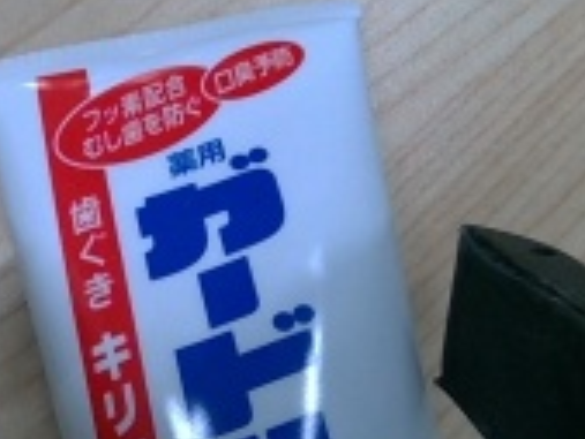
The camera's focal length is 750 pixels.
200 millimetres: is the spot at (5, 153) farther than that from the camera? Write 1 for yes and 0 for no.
0

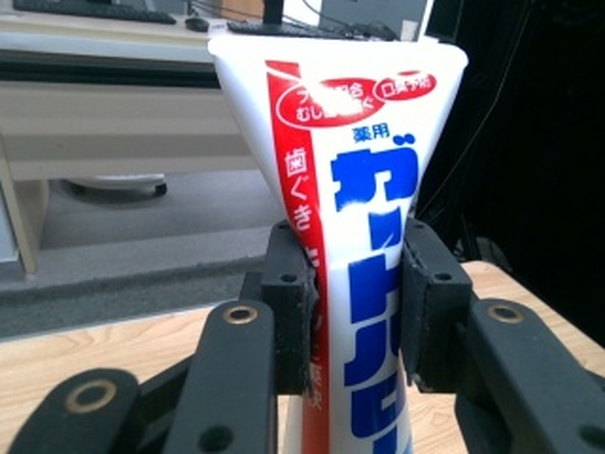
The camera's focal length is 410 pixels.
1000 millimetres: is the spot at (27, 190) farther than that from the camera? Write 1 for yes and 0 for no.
1

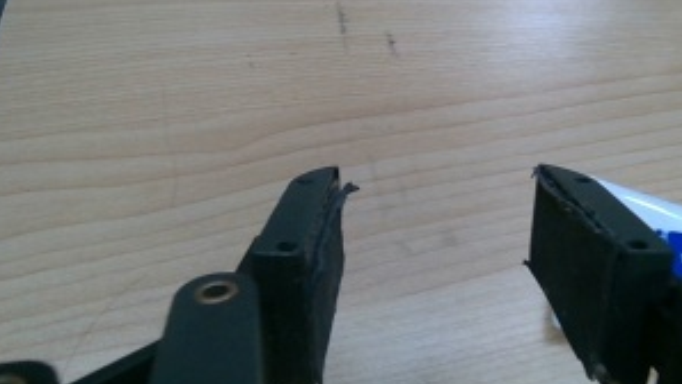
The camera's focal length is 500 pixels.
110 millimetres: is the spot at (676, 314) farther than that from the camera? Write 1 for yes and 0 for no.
0

